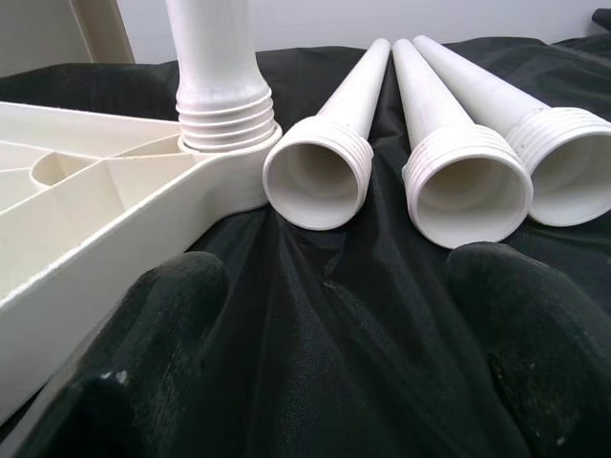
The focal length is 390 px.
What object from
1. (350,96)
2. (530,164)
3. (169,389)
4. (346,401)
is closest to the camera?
(169,389)

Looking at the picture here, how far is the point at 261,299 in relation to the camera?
0.162m

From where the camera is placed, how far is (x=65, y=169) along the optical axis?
0.734ft

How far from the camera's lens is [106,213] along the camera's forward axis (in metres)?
0.219

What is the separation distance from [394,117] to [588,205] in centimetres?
15.2

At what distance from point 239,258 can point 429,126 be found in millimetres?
118

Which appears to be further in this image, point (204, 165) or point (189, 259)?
point (204, 165)

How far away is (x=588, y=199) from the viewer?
0.194 metres

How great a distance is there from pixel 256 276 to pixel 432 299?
0.252ft

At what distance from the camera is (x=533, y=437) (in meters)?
0.067

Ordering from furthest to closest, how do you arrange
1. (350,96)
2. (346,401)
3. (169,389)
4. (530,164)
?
1. (350,96)
2. (530,164)
3. (346,401)
4. (169,389)

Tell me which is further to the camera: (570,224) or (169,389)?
(570,224)

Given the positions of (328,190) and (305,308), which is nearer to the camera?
(305,308)

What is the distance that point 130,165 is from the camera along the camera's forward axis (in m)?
0.215

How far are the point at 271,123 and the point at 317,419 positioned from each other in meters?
0.158

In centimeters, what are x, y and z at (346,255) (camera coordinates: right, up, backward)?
(1.9, -1.6, -18.3)

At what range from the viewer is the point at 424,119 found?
0.695ft

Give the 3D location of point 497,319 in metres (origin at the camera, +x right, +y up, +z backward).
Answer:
(0.039, -0.020, -0.078)

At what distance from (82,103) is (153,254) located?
280mm

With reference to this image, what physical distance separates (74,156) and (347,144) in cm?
15.8

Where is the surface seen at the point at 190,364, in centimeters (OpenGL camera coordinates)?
(-2.2, -2.7, -7.4)

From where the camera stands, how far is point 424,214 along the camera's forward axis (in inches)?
7.47

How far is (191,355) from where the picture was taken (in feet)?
0.244
